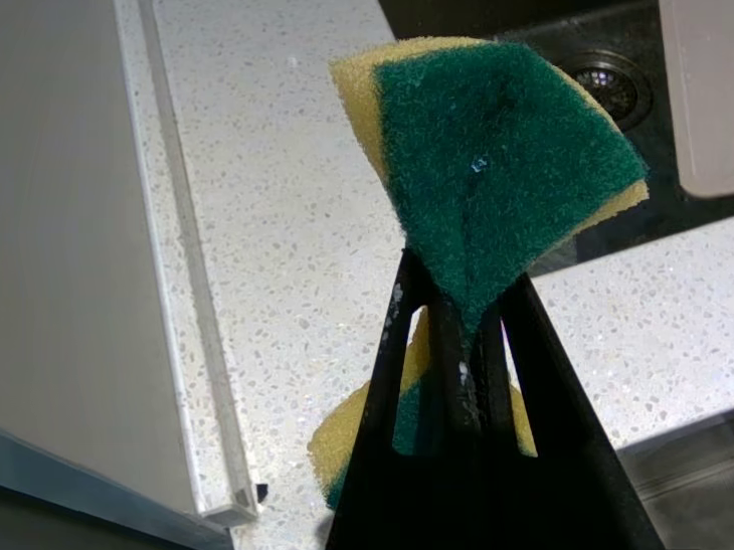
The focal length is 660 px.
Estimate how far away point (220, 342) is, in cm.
34.3
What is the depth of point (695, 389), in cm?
32.0
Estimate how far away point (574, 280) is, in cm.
35.0
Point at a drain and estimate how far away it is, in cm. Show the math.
Pixel: (603, 70)
Edge pixels: (584, 52), (646, 116)
Apparent size = sqrt((646 - 584)**2 + (116 - 52)**2) = 89 px
Actual size ~ 10.2 cm
Distance from the camera = focal length * actual size / apparent size = 660 * 10.2 / 89 = 75.6 cm
